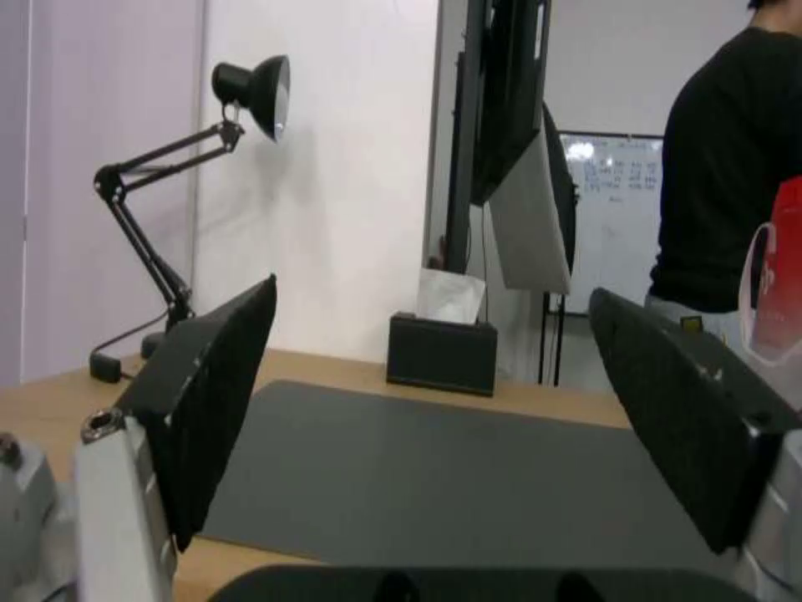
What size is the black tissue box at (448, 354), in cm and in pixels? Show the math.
Real size ~ 19.5 cm
Opposite edges: (388, 347), (496, 361)
Size in pixels = sqrt((496 - 388)**2 + (361 - 347)**2) = 109 px
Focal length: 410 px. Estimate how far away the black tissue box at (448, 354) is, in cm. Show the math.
Distance = focal length * real size / size in pixels = 410 * 19.5 / 109 = 73.3 cm
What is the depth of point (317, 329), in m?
0.91
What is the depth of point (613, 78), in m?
2.73
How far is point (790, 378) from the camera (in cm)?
47.0
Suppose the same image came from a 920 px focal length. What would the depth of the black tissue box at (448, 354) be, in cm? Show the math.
Distance = focal length * real size / size in pixels = 920 * 19.5 / 109 = 164.6 cm
